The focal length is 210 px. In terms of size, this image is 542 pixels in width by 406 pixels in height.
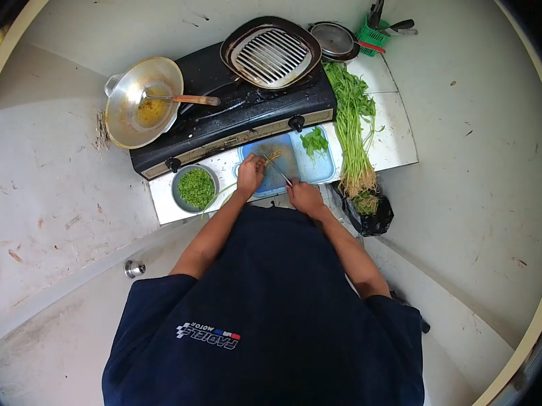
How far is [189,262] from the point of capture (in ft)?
1.158

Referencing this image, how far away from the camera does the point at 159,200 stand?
747 millimetres

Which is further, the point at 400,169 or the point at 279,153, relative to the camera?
the point at 400,169

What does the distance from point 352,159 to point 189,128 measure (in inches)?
21.36

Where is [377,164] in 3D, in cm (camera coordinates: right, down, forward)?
(40.6, -14.9, 71.0)

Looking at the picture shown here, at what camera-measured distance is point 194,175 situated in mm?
679

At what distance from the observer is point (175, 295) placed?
26.4cm

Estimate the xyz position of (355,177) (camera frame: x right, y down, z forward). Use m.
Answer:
(0.292, -0.091, 0.679)

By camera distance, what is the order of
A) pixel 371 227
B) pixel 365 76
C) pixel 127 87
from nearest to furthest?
1. pixel 127 87
2. pixel 365 76
3. pixel 371 227

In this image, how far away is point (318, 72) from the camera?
560mm

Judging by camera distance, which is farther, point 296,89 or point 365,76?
point 365,76

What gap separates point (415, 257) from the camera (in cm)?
80.1

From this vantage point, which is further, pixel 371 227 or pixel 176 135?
pixel 371 227

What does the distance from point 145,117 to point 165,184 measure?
280 mm

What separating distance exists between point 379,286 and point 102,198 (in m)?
0.758

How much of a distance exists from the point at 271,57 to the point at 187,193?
540 millimetres

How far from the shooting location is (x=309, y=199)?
58.9 centimetres

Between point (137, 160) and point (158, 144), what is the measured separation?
0.345 ft

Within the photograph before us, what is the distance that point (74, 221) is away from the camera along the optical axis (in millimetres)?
343

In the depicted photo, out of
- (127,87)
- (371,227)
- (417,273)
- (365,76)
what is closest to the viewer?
(127,87)

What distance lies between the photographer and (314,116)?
634mm

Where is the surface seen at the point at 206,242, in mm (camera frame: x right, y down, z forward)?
(-136, 84, 422)

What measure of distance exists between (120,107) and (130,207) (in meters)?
0.351
